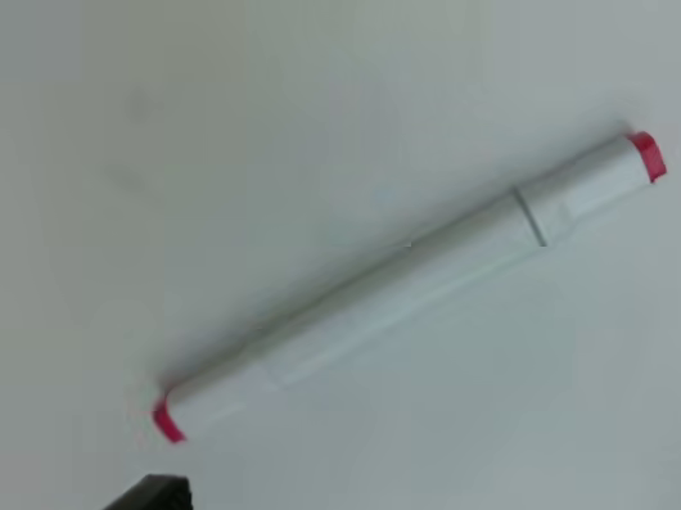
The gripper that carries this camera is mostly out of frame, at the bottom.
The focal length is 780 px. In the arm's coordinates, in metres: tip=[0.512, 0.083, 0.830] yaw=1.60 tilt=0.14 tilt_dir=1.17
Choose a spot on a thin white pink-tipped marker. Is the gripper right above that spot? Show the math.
Thin white pink-tipped marker: pixel (409, 283)
Going straight down, the gripper lands at: (377, 243)
Gap right in the picture ~ 0.010 m
Gap up in the picture ~ -0.012 m
Picture right, in the arm's axes = (cos(yaw), sin(yaw)) = (cos(1.60), sin(1.60)) = (-0.029, 1.000)
Picture up, in the arm's axes = (-sin(yaw), cos(yaw)) = (-1.000, -0.029)
Move = gap right * picture right + gap up * picture up = 0.010 * (-0.029, 1.000) + (-0.012) * (-1.000, -0.029) = (0.012, 0.010) m
New position = tip + move = (0.512, 0.083) + (0.012, 0.010) = (0.524, 0.093) m
Length of the move = sqrt(0.012**2 + 0.010**2) = 0.016 m
Lined up (within 0.02 m)? 0.016 < 0.02, so yes
